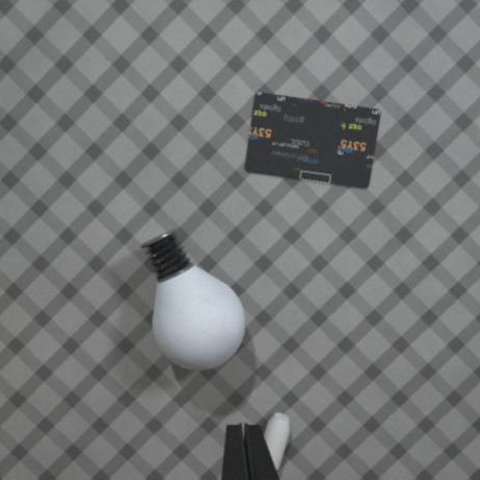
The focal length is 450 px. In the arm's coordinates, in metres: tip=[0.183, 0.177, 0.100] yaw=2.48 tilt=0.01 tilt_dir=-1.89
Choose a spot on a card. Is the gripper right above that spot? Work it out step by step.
Card: at (312, 140)
Going straight down, the gripper lands at: (231, 339)
Gap right in the image ≈ 0.054 m
Gap up in the image ≈ 0.122 m
Image right, in the arm's axes = (cos(yaw), sin(yaw)) = (cos(2.48), sin(2.48)) = (-0.789, 0.614)
Image up, in the arm's axes = (-sin(yaw), cos(yaw)) = (-0.614, -0.789)
Move = gap right × image right + gap up × image up = 0.054 × (-0.789, 0.614) + 0.122 × (-0.614, -0.789) = (-0.118, -0.063) m
Target = tip + move = (0.183, 0.177) + (-0.118, -0.063) = (0.065, 0.114) m
Distance to move = √((-0.118)² + (-0.063)²) = 0.134 m
Lined up (within 0.02 m)? 0.134 ≥ 0.02, so no
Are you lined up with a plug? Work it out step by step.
Plug: at (278, 436)
Going straight down, the gripper lands at: (231, 339)
Gap right in the image ≈ 0.033 m
Gap up in the image ≈ -0.077 m
Image right, in the arm's axes = (cos(yaw), sin(yaw)) = (cos(2.48), sin(2.48)) = (-0.789, 0.614)
Image up, in the arm's axes = (-sin(yaw), cos(yaw)) = (-0.614, -0.789)
Move = gap right × image right + gap up × image up = 0.033 × (-0.789, 0.614) + (-0.077) × (-0.614, -0.789) = (0.021, 0.081) m
Target = tip + move = (0.183, 0.177) + (0.021, 0.081) = (0.204, 0.258) m
Distance to move = √(0.021² + 0.081²) = 0.084 m
Lined up (within 0.02 m)? 0.084 ≥ 0.02, so no
